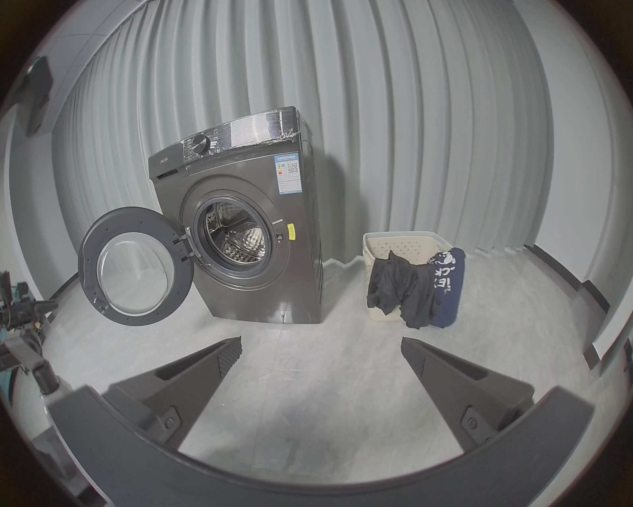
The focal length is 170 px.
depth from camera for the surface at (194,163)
42.9 cm
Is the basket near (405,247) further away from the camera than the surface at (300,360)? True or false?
True
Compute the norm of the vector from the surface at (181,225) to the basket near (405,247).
100.4 cm
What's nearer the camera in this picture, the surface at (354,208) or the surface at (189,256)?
The surface at (189,256)
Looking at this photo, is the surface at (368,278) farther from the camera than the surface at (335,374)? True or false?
True
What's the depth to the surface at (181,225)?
55.8 cm
